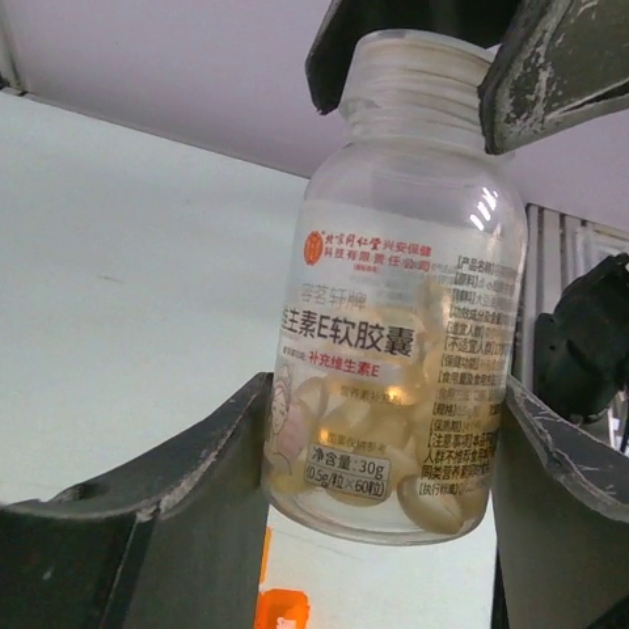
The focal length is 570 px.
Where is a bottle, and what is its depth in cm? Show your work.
Location: (404, 285)
Opposite edges: (367, 542), (438, 35)
Size in pixels = sqrt((438 - 367)**2 + (542 - 35)**2) = 512 px
Physical size ~ 9.4 cm
Depth = focal length * physical size / size in pixels = 570 * 9.4 / 512 = 10.5 cm
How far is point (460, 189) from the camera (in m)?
0.104
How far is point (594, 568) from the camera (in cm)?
6.7
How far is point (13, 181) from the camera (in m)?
0.599
